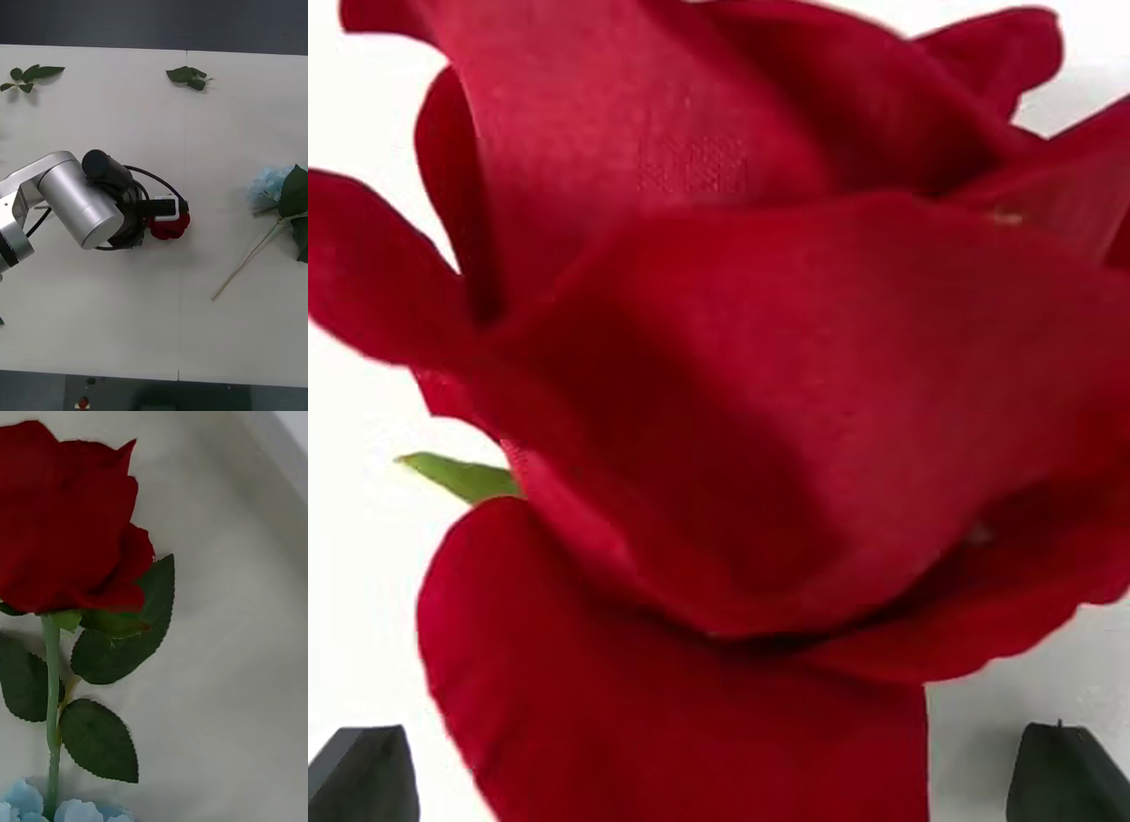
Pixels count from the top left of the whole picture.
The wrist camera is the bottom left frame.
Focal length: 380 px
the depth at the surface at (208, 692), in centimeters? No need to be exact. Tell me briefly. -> About 20cm from the camera.
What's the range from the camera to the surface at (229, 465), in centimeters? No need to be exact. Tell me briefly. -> 17cm.
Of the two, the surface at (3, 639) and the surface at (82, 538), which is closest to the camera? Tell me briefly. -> The surface at (82, 538), it seems.
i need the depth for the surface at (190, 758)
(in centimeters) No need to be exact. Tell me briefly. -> Roughly 20cm.
